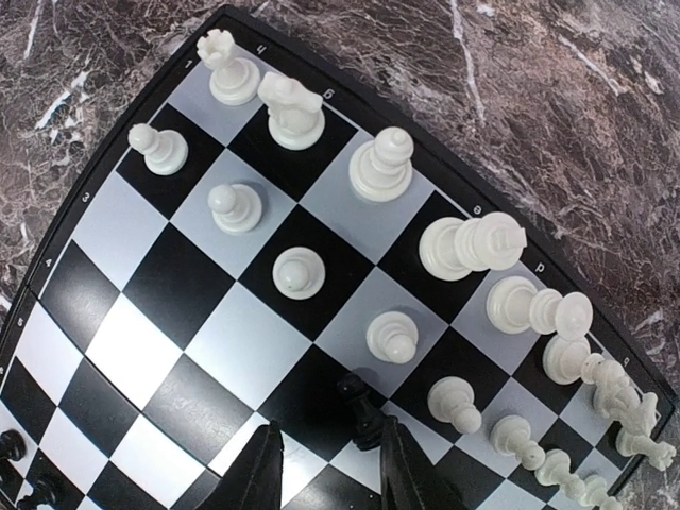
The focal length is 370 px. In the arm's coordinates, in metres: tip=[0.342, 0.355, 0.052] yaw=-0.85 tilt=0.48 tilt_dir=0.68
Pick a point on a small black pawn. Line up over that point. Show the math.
Small black pawn: pixel (369, 419)
Where the gripper would land: (330, 414)
Offset right in the image ≈ 0.013 m
Offset up in the image ≈ 0.001 m
Image right, in the arm's axes = (cos(yaw), sin(yaw)) = (cos(-0.85), sin(-0.85)) = (0.660, -0.751)
Image up, in the arm's axes = (-sin(yaw), cos(yaw)) = (0.751, 0.660)
Move = offset right * image right + offset up * image up = 0.013 * (0.660, -0.751) + 0.001 * (0.751, 0.660) = (0.009, -0.009) m
Target = tip + move = (0.342, 0.355) + (0.009, -0.009) = (0.351, 0.346) m
Distance to move = sqrt(0.009^2 + (-0.009)^2) = 0.013 m
Lined up to begin with (within 0.02 m)? 0.013 < 0.02, so yes
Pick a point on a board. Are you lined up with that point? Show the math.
Board: pixel (154, 344)
Where the gripper would land: (330, 414)
Offset right in the image ≈ -0.061 m
Offset up in the image ≈ 0.023 m
Image right, in the arm's axes = (cos(yaw), sin(yaw)) = (cos(-0.85), sin(-0.85)) = (0.660, -0.751)
Image up, in the arm's axes = (-sin(yaw), cos(yaw)) = (0.751, 0.660)
Move = offset right * image right + offset up * image up = -0.061 * (0.660, -0.751) + 0.023 * (0.751, 0.660) = (-0.023, 0.061) m
Target = tip + move = (0.342, 0.355) + (-0.023, 0.061) = (0.319, 0.416) m
Distance to move = sqrt((-0.023)^2 + 0.061^2) = 0.065 m
Lined up (within 0.02 m)? 0.065 >= 0.02, so no
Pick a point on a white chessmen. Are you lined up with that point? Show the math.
White chessmen: pixel (164, 149)
Where the gripper would land: (330, 414)
Offset right in the image ≈ -0.053 m
Offset up in the image ≈ 0.088 m
Image right, in the arm's axes = (cos(yaw), sin(yaw)) = (cos(-0.85), sin(-0.85)) = (0.660, -0.751)
Image up, in the arm's axes = (-sin(yaw), cos(yaw)) = (0.751, 0.660)
Move = offset right * image right + offset up * image up = -0.053 * (0.660, -0.751) + 0.088 * (0.751, 0.660) = (0.031, 0.098) m
Target = tip + move = (0.342, 0.355) + (0.031, 0.098) = (0.373, 0.453) m
Distance to move = sqrt(0.031^2 + 0.098^2) = 0.103 m
Lined up (within 0.02 m)? 0.103 >= 0.02, so no
